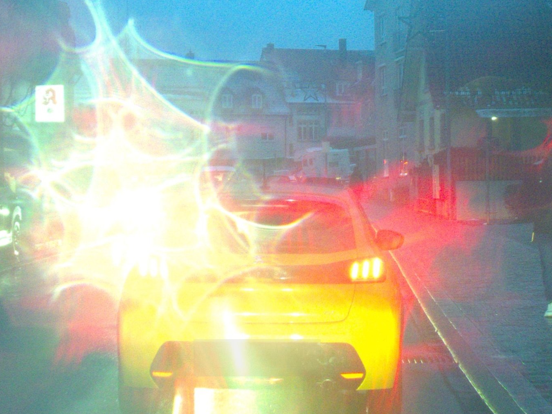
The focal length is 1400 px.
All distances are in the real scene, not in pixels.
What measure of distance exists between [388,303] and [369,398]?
1.75 ft

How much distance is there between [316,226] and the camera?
307 inches

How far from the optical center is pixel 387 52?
244 ft

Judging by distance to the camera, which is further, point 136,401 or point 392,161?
point 392,161

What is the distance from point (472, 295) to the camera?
55.6 ft

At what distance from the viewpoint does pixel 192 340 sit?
25.1ft

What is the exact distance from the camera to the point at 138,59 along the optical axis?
48.9 meters

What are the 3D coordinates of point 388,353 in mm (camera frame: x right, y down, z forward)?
(621, 800, 7716)

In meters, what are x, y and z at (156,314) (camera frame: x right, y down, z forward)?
(-0.66, 0.59, 7.76)

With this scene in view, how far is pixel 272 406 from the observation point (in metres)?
7.58

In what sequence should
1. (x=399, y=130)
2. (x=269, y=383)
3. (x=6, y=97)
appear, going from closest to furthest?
1. (x=269, y=383)
2. (x=6, y=97)
3. (x=399, y=130)

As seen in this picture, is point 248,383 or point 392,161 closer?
point 248,383

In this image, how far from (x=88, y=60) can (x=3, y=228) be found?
49.1m

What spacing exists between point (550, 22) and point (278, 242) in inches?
1951

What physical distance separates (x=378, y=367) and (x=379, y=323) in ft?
0.83

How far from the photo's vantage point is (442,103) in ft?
187

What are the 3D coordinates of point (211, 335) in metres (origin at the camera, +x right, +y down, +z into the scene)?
(-0.35, 0.69, 7.65)

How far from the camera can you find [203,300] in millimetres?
7723

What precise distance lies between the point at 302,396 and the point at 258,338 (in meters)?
0.39

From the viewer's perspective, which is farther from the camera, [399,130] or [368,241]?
[399,130]

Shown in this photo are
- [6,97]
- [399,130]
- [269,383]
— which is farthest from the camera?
[399,130]

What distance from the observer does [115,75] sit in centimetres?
4843

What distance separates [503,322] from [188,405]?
21.4 ft
